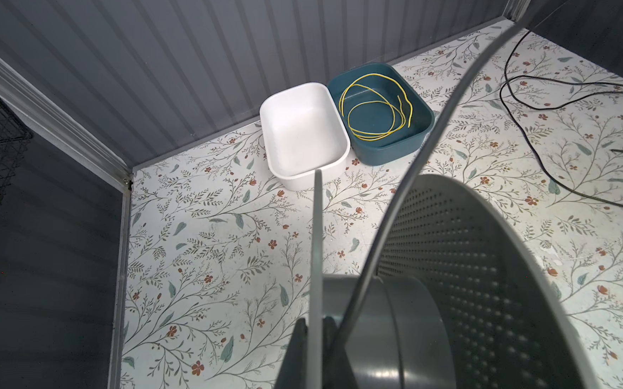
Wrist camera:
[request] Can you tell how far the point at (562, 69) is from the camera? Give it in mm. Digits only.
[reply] 552
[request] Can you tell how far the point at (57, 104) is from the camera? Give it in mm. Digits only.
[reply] 492
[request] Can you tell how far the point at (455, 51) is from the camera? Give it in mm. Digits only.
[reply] 646
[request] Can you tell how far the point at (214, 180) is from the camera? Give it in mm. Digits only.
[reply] 551
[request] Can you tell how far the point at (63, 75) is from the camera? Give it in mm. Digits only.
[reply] 462
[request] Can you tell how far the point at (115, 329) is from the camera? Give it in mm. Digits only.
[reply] 442
